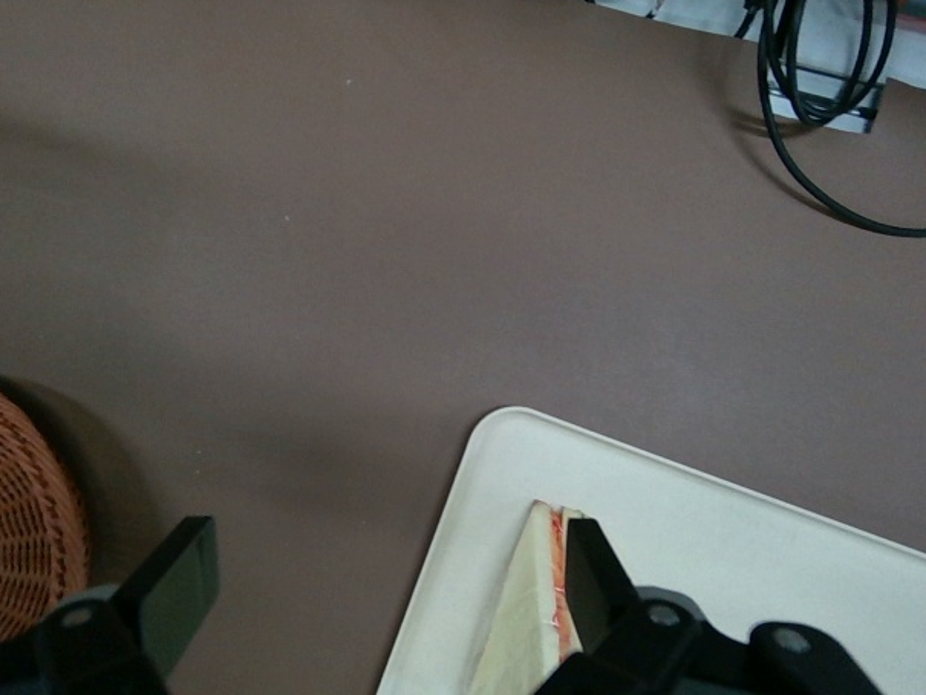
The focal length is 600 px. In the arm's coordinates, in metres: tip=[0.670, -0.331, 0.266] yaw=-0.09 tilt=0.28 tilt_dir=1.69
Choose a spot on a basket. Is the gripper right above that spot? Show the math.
Basket: pixel (8, 498)
Where the gripper would land: (444, 447)
Gap right in the picture ≈ -0.310 m
Gap up in the picture ≈ -0.032 m
Picture right, in the arm's axes = (cos(yaw), sin(yaw)) = (cos(-0.09), sin(-0.09)) = (0.996, -0.090)
Picture up, in the arm's axes = (-sin(yaw), cos(yaw)) = (0.090, 0.996)
Move = gap right × picture right + gap up × picture up = -0.310 × (0.996, -0.090) + (-0.032) × (0.090, 0.996) = (-0.312, -0.004) m
Goal = tip + move = (0.670, -0.331) + (-0.312, -0.004) = (0.358, -0.335) m
Distance to move = √((-0.312)² + (-0.004)²) = 0.312 m
Lined up (within 0.02 m)? 0.312 ≥ 0.02, so no
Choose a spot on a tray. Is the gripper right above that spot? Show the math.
Tray: pixel (712, 527)
Where the gripper would land: (444, 447)
Gap right in the picture ≈ 0.183 m
Gap up in the picture ≈ -0.057 m
Picture right, in the arm's axes = (cos(yaw), sin(yaw)) = (cos(-0.09), sin(-0.09)) = (0.996, -0.090)
Picture up, in the arm's axes = (-sin(yaw), cos(yaw)) = (0.090, 0.996)
Move = gap right × picture right + gap up × picture up = 0.183 × (0.996, -0.090) + (-0.057) × (0.090, 0.996) = (0.177, -0.073) m
Goal = tip + move = (0.670, -0.331) + (0.177, -0.073) = (0.847, -0.404) m
Distance to move = √(0.177² + (-0.073)²) = 0.191 m
Lined up (within 0.02 m)? 0.191 ≥ 0.02, so no
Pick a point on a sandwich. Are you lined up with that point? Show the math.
Sandwich: pixel (522, 626)
Where the gripper would land: (444, 447)
Gap right in the picture ≈ 0.050 m
Gap up in the picture ≈ -0.113 m
Picture right, in the arm's axes = (cos(yaw), sin(yaw)) = (cos(-0.09), sin(-0.09)) = (0.996, -0.090)
Picture up, in the arm's axes = (-sin(yaw), cos(yaw)) = (0.090, 0.996)
Move = gap right × picture right + gap up × picture up = 0.050 × (0.996, -0.090) + (-0.113) × (0.090, 0.996) = (0.040, -0.117) m
Goal = tip + move = (0.670, -0.331) + (0.040, -0.117) = (0.710, -0.448) m
Distance to move = √(0.040² + (-0.117)²) = 0.124 m
Lined up (within 0.02 m)? 0.124 ≥ 0.02, so no
